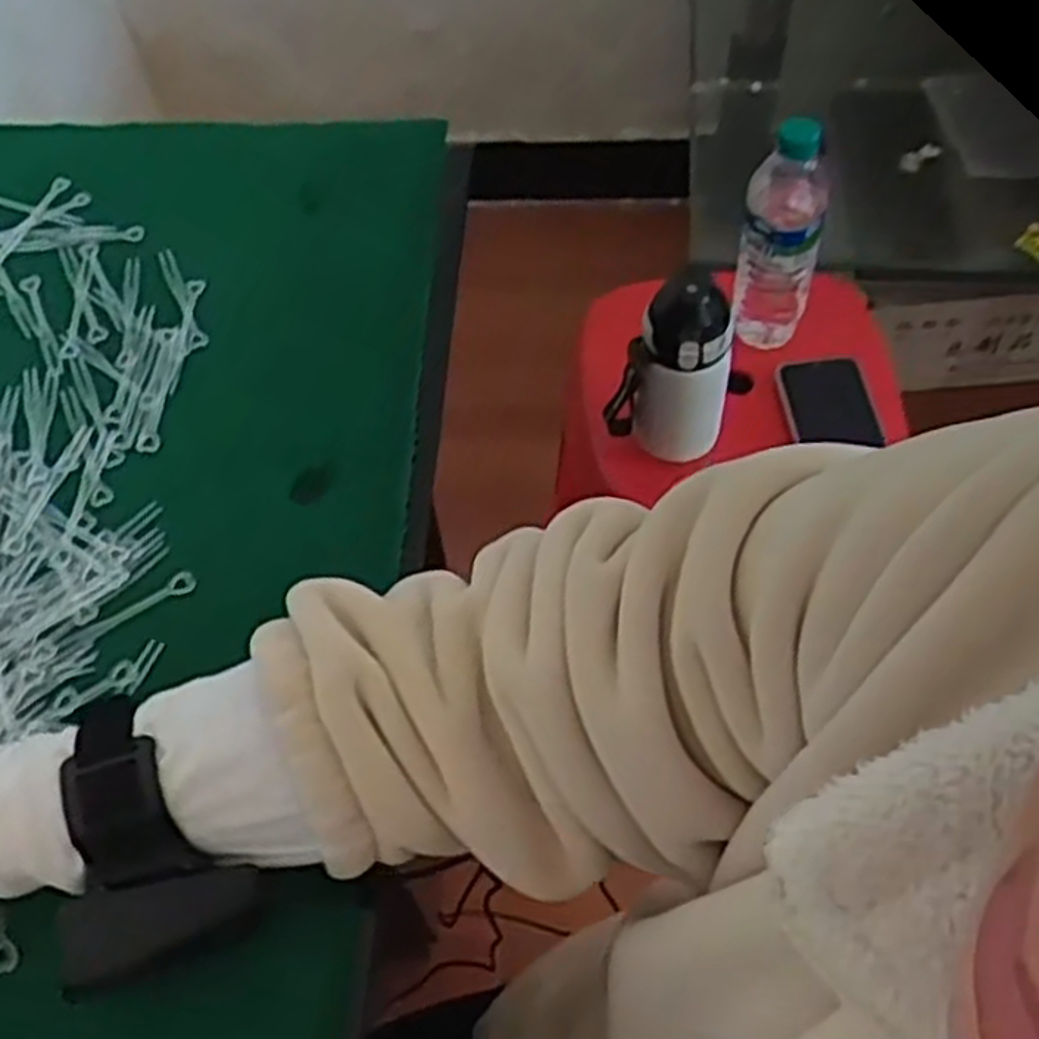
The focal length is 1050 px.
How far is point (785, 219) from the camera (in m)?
0.872
